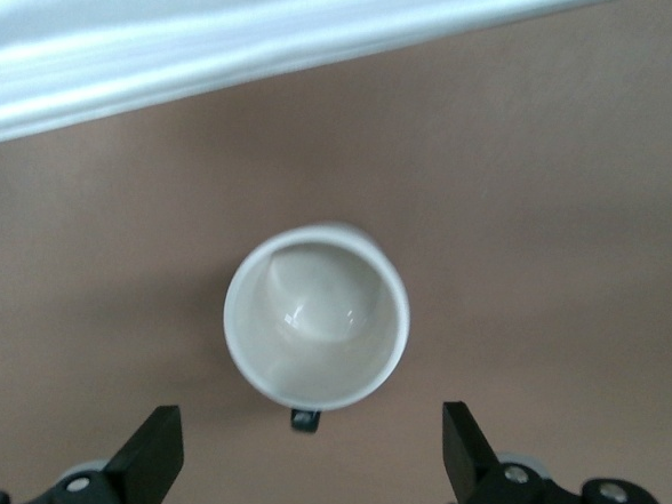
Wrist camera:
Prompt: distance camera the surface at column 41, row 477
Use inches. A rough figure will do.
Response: Around 13 in

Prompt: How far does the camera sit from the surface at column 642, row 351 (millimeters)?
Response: Around 298 mm

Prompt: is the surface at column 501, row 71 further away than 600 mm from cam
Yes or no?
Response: No

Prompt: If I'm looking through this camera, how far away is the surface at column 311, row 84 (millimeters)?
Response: Around 287 mm

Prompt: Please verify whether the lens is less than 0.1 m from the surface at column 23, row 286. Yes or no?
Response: No

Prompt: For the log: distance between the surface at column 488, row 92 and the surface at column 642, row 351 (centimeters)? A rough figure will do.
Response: Around 21 cm

